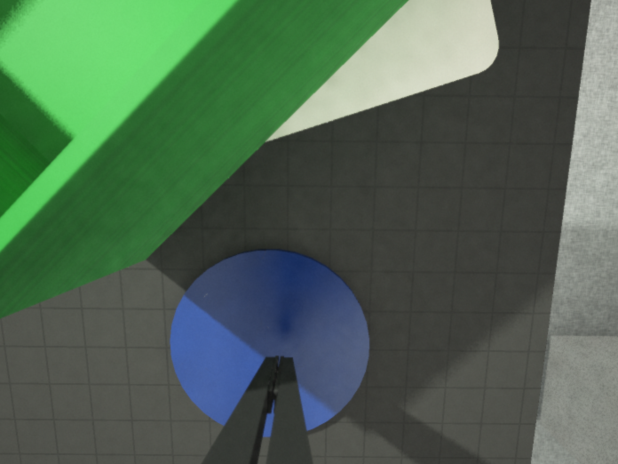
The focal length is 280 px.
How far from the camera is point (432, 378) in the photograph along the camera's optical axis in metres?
0.148

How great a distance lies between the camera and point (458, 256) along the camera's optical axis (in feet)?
0.455

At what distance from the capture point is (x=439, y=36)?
12.5cm

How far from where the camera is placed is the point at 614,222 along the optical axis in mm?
1030

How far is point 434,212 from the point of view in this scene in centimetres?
13.6

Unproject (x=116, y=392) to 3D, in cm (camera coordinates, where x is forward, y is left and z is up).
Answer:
(14.9, 10.2, -8.5)

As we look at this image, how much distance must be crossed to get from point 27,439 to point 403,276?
22.1 centimetres

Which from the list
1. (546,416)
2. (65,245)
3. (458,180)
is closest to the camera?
(65,245)

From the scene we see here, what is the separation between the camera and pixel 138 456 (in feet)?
0.507

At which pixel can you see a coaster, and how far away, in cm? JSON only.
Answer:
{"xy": [269, 323], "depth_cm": 13.9}

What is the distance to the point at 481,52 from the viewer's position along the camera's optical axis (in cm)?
12.6

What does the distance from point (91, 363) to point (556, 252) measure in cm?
24.4

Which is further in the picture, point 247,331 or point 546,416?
point 546,416

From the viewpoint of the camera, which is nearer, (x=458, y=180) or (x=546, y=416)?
(x=458, y=180)

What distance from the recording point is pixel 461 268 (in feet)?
0.458

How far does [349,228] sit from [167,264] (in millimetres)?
92

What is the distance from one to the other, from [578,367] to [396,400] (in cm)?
128.0

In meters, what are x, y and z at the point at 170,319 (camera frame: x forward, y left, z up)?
(0.144, 0.071, -0.045)
